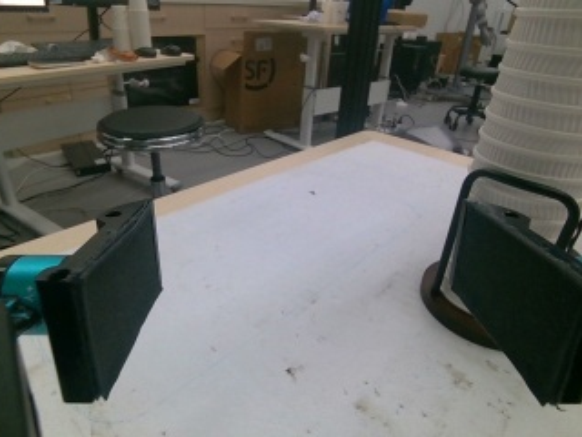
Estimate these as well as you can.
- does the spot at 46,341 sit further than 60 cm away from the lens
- No.
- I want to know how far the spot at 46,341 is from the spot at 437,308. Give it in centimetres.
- My estimate is 30.2 cm.
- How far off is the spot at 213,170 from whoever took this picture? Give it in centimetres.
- I'd say 217.0 cm.
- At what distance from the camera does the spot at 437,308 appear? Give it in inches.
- Depth: 12.8 in.
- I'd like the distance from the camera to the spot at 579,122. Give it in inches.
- Roughly 9.3 in from the viewpoint.
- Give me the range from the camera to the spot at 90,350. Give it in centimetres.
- Roughly 6.7 cm from the viewpoint.
